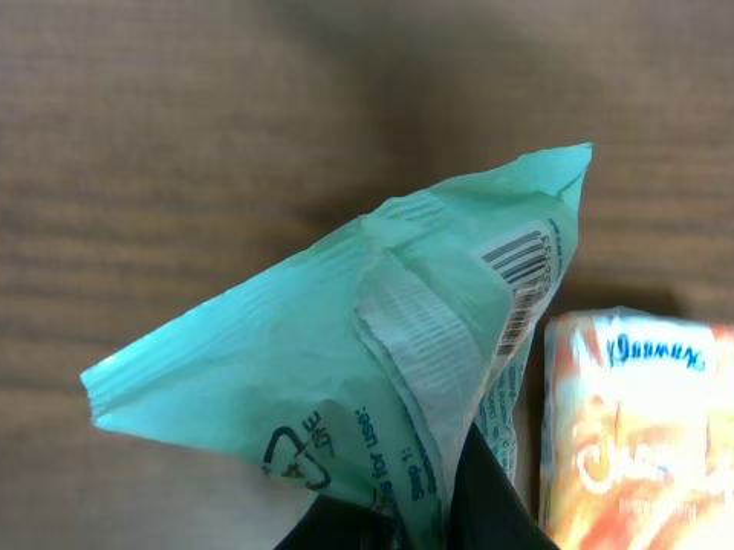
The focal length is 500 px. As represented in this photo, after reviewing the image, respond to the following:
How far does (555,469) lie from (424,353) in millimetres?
84

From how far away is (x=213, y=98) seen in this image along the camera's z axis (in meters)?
0.18

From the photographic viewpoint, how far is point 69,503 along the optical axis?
0.499 feet

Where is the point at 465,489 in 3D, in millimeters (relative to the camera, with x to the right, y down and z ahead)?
(13, 28, 64)

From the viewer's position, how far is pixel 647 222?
170 millimetres

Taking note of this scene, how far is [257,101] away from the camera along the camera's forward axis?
6.95 inches

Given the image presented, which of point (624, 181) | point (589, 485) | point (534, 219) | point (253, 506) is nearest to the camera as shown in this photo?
point (534, 219)

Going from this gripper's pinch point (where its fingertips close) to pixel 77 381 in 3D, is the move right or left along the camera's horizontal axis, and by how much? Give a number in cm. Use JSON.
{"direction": "left", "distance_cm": 9.5}

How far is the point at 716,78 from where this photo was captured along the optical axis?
7.14 inches

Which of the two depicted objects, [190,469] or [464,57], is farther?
[464,57]

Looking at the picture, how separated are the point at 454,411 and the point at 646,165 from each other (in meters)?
0.15

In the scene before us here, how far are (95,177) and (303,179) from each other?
68mm

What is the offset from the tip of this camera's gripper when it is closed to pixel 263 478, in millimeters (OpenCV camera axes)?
(-38, 28, 59)

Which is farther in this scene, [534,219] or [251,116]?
[251,116]

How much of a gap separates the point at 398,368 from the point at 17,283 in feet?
0.48

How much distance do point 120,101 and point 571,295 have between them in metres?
0.17

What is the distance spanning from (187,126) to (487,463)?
0.15 metres

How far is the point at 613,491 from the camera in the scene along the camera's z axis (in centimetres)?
12.7

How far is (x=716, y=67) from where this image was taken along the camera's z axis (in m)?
0.18

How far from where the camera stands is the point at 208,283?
16.4cm

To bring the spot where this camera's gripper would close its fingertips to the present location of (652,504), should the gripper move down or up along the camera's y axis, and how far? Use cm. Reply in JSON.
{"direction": "down", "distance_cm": 2.8}

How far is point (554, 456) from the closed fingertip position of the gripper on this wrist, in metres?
0.06

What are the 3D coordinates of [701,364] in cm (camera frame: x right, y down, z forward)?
(9.5, 2.5, 13.2)

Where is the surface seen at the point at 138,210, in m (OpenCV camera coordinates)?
(-0.074, -0.021, 0.169)

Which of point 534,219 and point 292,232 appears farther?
point 292,232

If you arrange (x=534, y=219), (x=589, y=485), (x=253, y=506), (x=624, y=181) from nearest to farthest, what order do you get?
1. (x=534, y=219)
2. (x=589, y=485)
3. (x=253, y=506)
4. (x=624, y=181)

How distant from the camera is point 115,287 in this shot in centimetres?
16.4
